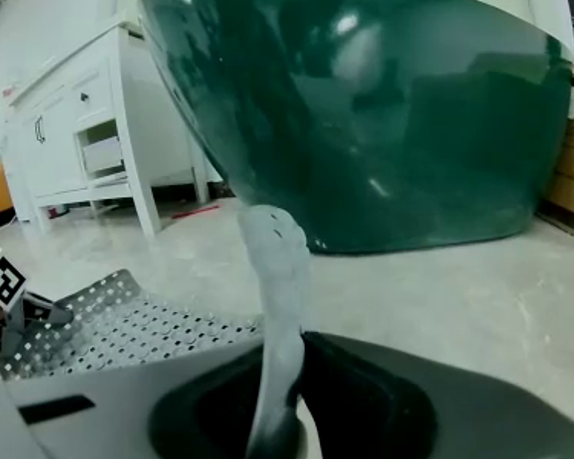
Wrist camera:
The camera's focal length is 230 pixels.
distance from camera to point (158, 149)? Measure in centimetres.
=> 83.3 centimetres
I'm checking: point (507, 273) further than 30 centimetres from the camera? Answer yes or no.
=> yes
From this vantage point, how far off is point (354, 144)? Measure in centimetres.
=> 39.4 centimetres
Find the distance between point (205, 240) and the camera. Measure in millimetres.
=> 711 millimetres
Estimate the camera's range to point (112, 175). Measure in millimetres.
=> 739 millimetres
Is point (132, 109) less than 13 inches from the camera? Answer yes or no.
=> no
